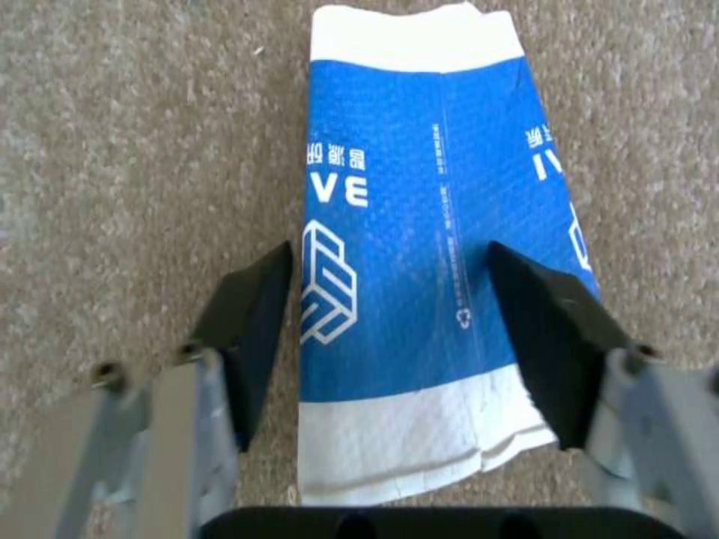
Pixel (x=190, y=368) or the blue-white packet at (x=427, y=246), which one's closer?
pixel (x=190, y=368)
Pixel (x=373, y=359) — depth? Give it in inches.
Close to 4.7 inches.
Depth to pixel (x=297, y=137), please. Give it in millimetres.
Roughly 151 millimetres.
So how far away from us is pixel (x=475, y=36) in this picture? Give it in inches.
About 5.7 inches.
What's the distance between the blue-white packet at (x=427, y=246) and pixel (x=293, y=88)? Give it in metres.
Approximately 0.076 metres.
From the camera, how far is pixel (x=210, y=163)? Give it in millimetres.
Depth: 148 millimetres.
